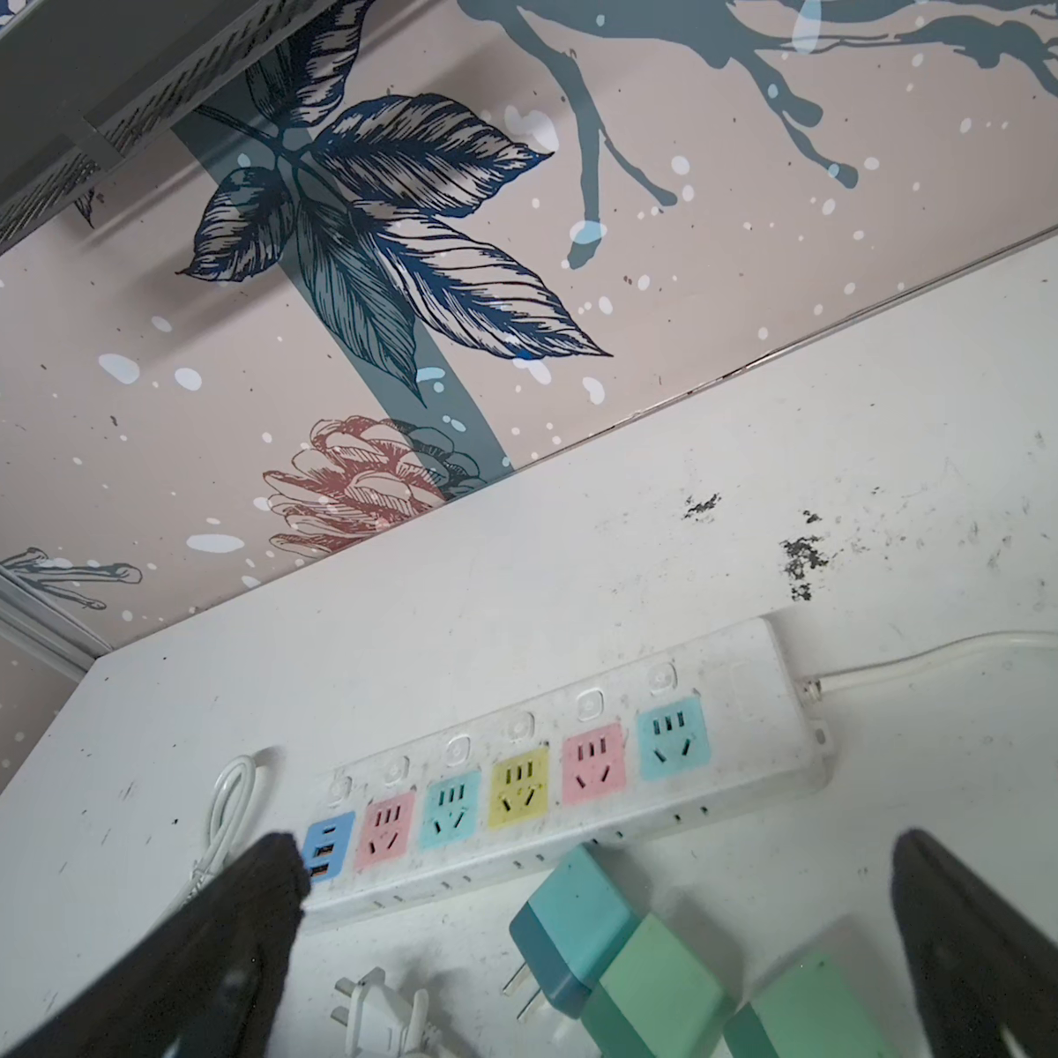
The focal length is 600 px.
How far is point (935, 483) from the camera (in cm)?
35.3
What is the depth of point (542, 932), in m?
0.254
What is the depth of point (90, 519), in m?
0.672
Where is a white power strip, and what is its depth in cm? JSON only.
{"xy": [659, 747], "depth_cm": 28.3}
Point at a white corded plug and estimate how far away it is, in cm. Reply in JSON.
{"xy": [371, 1011], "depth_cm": 26.5}
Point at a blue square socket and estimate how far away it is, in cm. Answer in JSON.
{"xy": [330, 835], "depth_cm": 33.8}
